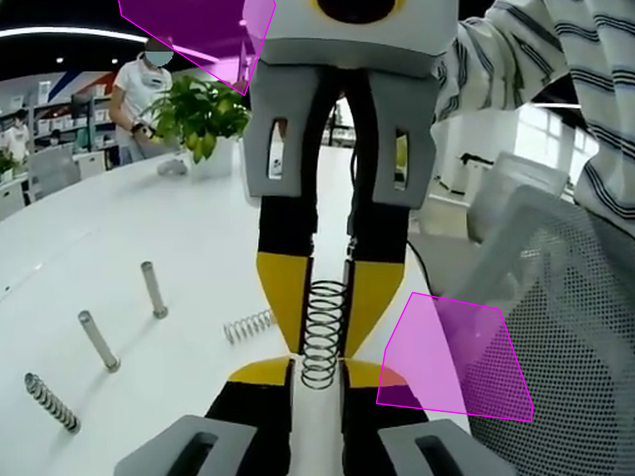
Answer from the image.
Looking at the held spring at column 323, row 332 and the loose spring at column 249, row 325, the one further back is the loose spring.
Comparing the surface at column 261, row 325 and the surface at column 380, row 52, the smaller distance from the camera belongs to the surface at column 380, row 52.
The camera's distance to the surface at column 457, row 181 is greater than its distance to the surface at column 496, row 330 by 3.662 metres.
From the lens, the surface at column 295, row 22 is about 0.065 metres away.
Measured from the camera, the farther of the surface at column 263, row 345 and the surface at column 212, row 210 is the surface at column 212, row 210.
